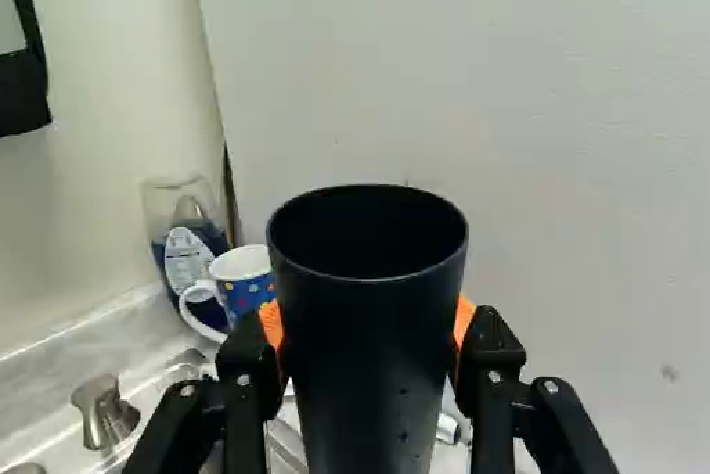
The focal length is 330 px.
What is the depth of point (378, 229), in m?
0.164
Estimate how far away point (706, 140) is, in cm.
16.5
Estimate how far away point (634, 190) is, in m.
0.190
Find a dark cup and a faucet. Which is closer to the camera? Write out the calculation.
Dark cup: pixel (367, 258), depth ≈ 16.7 cm
Faucet: pixel (111, 420), depth ≈ 34.0 cm
Comparison: 16.7 < 34.0
Answer: dark cup
